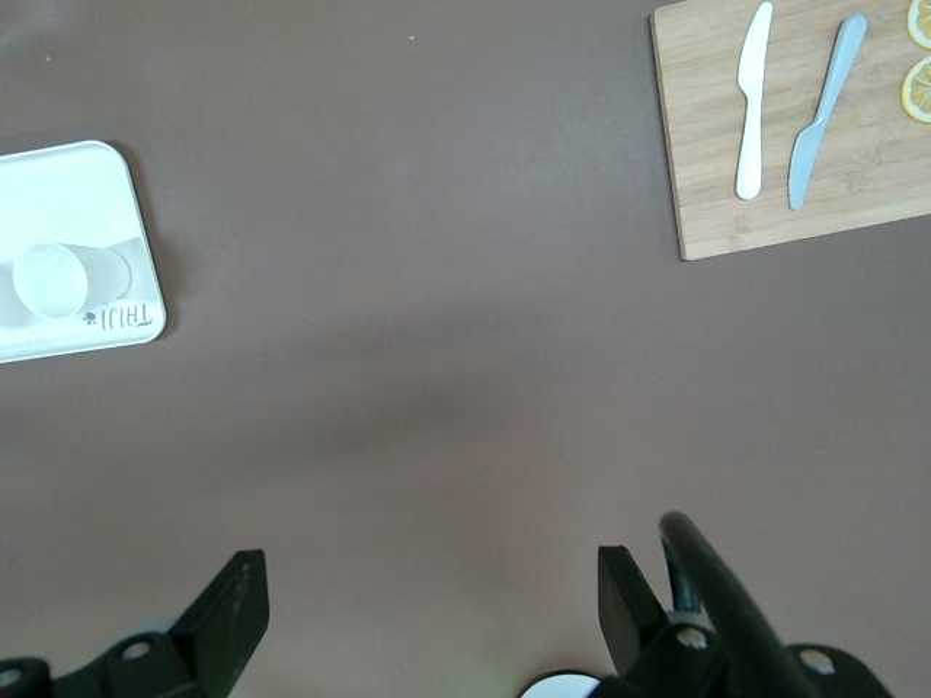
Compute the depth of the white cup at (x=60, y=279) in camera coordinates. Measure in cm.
57.4 centimetres

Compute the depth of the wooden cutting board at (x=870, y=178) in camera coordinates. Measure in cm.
53.9 centimetres

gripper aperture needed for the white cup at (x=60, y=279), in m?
0.070 metres

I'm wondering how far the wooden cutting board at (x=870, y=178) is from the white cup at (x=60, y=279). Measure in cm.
81.5 centimetres

